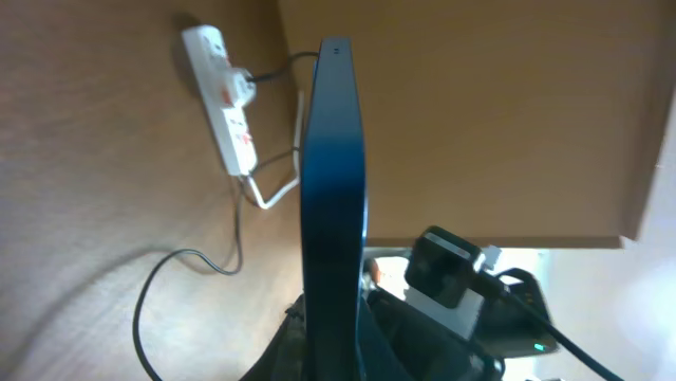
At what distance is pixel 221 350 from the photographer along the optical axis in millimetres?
462

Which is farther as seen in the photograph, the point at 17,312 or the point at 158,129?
the point at 158,129

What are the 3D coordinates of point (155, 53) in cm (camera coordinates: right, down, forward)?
(-20.9, -15.7, 38.9)

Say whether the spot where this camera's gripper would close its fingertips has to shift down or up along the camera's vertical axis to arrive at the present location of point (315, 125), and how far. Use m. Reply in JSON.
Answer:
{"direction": "up", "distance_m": 0.046}

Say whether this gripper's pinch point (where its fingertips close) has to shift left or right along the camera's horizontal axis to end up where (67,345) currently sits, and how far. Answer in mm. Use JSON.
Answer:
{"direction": "left", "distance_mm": 213}

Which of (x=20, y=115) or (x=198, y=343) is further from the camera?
(x=198, y=343)

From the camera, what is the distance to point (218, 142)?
0.495m

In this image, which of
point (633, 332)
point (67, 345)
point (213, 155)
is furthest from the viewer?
point (633, 332)

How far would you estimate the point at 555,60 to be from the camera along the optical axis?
2.305 feet

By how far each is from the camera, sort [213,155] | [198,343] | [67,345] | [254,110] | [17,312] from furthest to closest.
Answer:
[254,110], [213,155], [198,343], [67,345], [17,312]

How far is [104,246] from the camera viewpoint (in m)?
0.305

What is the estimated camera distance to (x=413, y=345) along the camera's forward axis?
228 millimetres

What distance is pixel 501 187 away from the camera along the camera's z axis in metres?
0.843

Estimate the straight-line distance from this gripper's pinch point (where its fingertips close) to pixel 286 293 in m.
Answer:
0.627

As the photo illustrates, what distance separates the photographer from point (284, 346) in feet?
0.212

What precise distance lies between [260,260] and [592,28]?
77.6 cm

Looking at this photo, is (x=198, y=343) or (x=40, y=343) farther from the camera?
(x=198, y=343)

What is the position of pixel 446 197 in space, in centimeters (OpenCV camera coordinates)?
(27.6, 1.6, 88.1)

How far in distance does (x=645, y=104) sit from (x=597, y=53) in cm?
15.3

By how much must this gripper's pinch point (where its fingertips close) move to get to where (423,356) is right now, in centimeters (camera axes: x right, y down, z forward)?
(5.6, 7.3, 12.6)

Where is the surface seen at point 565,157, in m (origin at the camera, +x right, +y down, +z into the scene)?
(0.522, -0.078, 0.783)

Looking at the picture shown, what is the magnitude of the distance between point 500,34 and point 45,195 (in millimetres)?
782

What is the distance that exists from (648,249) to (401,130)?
241.3 cm

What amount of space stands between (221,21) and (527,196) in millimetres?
770

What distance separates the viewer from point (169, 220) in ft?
1.275

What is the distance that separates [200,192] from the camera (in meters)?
0.447

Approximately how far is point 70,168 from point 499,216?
0.875m
